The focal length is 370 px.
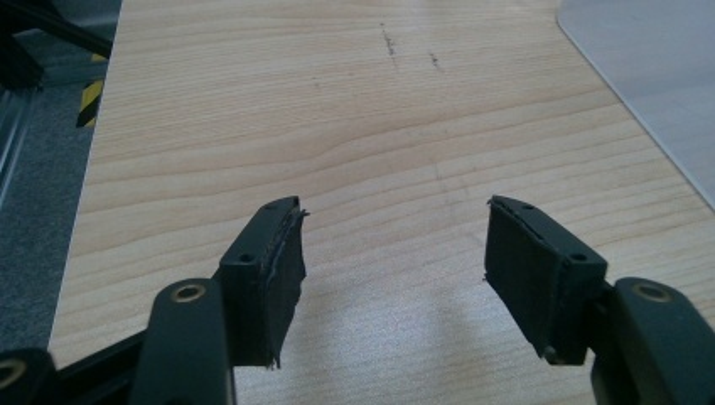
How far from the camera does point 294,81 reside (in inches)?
7.49

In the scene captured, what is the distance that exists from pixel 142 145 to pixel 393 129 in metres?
0.12

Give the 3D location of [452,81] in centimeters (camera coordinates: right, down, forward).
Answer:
(4.9, -6.2, 18.8)

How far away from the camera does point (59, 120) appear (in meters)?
0.98

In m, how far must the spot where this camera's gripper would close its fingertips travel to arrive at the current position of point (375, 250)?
0.03

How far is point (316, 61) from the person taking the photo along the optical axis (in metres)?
0.20

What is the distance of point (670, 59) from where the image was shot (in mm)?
194

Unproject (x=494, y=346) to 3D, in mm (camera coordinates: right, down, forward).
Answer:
(45, 48, 121)

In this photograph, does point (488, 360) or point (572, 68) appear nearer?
point (488, 360)

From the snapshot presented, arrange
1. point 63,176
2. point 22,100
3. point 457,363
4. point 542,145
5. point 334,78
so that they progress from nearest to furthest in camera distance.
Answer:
point 457,363, point 542,145, point 334,78, point 63,176, point 22,100

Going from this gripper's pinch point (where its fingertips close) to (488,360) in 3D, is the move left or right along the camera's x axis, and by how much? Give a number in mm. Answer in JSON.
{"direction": "right", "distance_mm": 33}

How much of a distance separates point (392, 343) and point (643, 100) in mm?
171

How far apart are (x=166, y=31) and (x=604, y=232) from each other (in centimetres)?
25.0

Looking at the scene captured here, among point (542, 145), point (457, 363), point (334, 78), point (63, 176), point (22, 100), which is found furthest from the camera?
point (22, 100)

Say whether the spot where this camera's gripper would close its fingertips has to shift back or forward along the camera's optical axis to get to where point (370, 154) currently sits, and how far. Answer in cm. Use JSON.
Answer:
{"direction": "forward", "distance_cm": 5.1}

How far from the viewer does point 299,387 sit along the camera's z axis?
11.5cm

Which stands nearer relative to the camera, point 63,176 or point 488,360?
point 488,360

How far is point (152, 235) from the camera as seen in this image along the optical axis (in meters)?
0.14

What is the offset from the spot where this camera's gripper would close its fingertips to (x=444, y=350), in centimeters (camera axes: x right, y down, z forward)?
(1.9, 4.1, 0.7)

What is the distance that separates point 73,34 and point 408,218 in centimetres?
110.2

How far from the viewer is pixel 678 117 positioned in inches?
6.78

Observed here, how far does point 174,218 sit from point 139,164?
3.7 centimetres

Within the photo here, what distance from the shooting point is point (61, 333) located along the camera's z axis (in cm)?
12.5

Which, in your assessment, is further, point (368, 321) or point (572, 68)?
point (572, 68)

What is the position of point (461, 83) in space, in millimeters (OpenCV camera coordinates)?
(53, -61, 187)

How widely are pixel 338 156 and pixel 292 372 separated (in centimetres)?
8.9

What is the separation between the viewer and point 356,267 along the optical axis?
0.14m
